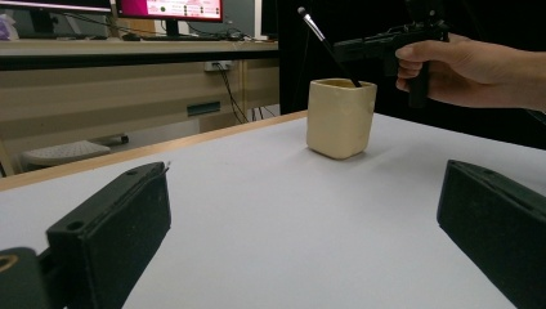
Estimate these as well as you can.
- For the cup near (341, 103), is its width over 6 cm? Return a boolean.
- true
